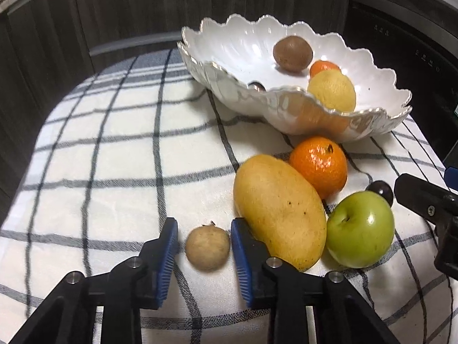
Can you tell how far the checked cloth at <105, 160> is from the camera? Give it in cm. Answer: 17.3
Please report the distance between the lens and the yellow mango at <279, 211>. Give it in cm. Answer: 10.6
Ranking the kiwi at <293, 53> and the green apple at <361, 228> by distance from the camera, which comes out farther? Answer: kiwi
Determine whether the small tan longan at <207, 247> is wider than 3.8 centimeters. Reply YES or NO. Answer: NO
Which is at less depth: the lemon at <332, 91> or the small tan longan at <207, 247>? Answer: small tan longan
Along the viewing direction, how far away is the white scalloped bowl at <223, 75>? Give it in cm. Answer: 13.7
